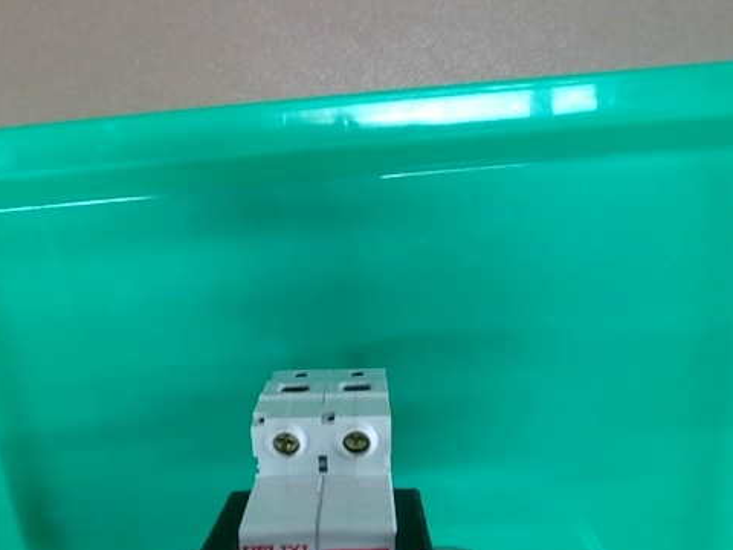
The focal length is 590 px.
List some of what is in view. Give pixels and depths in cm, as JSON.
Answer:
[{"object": "breaker", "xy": [326, 472], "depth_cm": 14.9}, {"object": "tray floor", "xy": [556, 320], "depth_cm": 21.0}]

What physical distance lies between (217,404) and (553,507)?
13.6 centimetres

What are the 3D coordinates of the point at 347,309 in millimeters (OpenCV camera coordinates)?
(-7, 12, 209)

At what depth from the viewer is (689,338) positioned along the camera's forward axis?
21.1 cm

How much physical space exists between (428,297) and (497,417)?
5.4 cm

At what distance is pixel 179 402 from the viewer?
8.52 inches

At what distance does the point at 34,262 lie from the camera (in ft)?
0.671

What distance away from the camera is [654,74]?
167 mm

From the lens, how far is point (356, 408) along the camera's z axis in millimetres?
153

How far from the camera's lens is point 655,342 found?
21.1 cm

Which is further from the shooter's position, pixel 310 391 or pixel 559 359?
pixel 559 359

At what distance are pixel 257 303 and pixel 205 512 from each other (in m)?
0.089

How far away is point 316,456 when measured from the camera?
148 mm

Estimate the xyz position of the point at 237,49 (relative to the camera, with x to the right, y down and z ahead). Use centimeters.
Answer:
(-4.1, -7.2, 19.1)

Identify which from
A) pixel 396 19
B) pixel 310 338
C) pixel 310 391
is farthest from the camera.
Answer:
pixel 310 338

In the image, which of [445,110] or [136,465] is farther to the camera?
[136,465]

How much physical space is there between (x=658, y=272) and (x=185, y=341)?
0.169 m

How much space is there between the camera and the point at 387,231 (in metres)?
0.203
